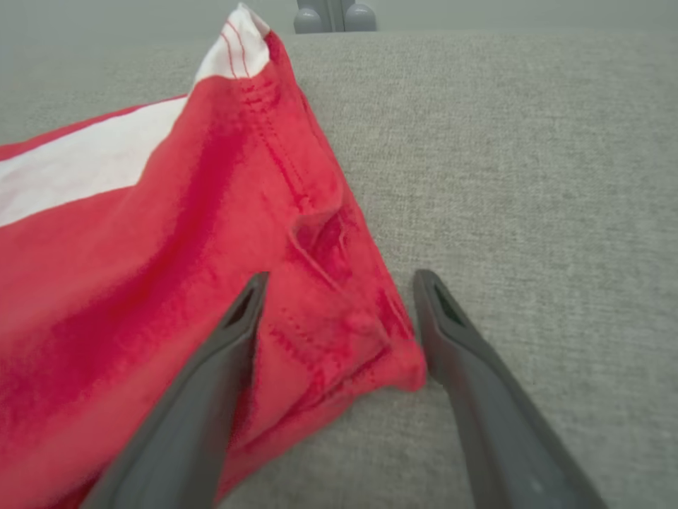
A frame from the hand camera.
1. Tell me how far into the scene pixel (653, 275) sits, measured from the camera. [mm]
97 millimeters.
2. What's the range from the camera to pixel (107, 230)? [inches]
4 inches.
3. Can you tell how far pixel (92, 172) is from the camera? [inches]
5 inches.
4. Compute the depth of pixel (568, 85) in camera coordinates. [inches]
6 inches.
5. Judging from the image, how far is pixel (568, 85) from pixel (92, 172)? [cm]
20 centimeters.
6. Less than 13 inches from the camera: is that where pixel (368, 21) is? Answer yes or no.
No.
